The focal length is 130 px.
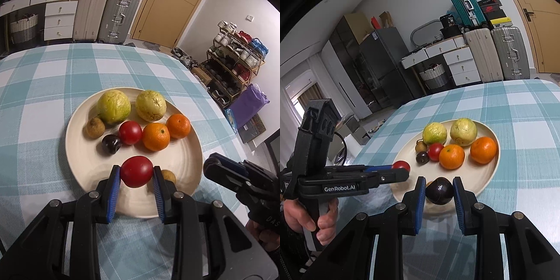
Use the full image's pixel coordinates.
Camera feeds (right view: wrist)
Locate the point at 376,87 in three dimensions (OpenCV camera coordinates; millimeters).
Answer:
(-875, -1032, 2380)

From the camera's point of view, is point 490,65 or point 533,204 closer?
point 533,204

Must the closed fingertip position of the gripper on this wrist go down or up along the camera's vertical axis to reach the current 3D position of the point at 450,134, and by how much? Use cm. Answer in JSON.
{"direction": "up", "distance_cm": 5.5}

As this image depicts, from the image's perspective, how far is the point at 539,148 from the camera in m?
0.147

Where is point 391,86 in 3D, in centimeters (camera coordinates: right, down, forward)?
(-49.8, -89.9, 206.6)

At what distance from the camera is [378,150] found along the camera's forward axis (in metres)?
0.402

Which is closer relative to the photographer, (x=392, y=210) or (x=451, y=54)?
(x=392, y=210)

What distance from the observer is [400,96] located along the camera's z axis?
2.137 metres

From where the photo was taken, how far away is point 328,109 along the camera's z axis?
143mm

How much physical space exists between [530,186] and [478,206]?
11.9cm

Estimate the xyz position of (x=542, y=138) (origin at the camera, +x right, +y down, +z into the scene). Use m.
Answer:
(0.207, -0.007, 0.153)

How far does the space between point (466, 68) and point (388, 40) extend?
4.188ft

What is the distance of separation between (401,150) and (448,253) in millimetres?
215

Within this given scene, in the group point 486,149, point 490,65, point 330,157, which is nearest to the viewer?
point 486,149

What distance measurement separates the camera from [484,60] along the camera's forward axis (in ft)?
3.941

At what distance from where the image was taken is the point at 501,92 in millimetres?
324

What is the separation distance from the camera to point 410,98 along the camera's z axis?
2.097 meters

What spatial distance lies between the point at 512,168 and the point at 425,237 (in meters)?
0.159

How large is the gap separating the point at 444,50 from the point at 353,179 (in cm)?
171.7

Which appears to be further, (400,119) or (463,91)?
(400,119)

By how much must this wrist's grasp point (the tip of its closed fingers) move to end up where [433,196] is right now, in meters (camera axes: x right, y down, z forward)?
(-0.008, 0.005, -0.015)

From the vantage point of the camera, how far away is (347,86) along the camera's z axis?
2.611 metres

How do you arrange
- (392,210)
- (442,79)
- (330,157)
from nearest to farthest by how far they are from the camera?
(392,210) → (330,157) → (442,79)

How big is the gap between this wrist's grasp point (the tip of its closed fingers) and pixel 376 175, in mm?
76

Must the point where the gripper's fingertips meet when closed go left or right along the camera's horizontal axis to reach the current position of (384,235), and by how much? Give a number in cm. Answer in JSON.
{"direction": "left", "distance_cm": 3.9}

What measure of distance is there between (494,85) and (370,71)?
2414mm

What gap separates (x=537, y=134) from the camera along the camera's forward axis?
0.165 m
